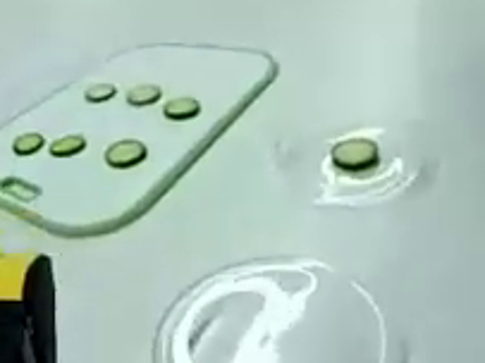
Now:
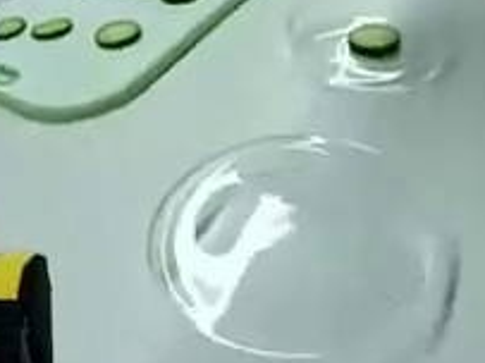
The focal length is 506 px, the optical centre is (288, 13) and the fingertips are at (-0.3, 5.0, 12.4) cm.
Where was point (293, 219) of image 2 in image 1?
[276, 330]
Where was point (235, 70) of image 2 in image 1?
[230, 189]
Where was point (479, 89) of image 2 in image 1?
[451, 194]
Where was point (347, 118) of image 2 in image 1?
[330, 236]
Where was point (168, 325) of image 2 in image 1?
out of view
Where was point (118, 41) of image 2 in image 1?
[126, 160]
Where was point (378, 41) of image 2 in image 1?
[359, 156]
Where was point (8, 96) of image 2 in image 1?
[31, 212]
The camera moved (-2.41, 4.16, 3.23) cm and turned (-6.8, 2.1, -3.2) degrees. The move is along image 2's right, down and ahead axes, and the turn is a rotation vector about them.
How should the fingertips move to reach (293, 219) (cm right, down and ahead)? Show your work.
Match in image 1: (276, 330)
Lens distortion: too large to triangulate
Estimated depth ≈ 19.0 cm
Right of the camera ≈ 0.2 cm
Down from the camera ≈ 8.2 cm
Offset = (right, down, depth) − fingertips = (0.2, 8.2, 19.0) − (-0.3, 5.0, 12.4) = (0.5, 3.2, 6.6) cm
Would the fingertips close on that exact spot? no
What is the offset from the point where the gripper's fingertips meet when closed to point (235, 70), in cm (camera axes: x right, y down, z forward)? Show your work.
Match in image 1: (230, 189)
Lens distortion: too large to triangulate
Estimated depth ≈ 29.7 cm
Right of the camera = (x − centre x) × depth ÷ focal length = (235 − 288) × 29.7 ÷ 506 = -3.1 cm
Down from the camera = (y − centre y) × depth ÷ focal length = (70 − 13) × 29.7 ÷ 506 = 3.3 cm
Offset = (right, down, depth) − fingertips = (-3.1, 3.3, 29.7) − (-0.3, 5.0, 12.4) = (-2.8, -1.7, 17.3) cm
Would the fingertips close on that exact spot? no
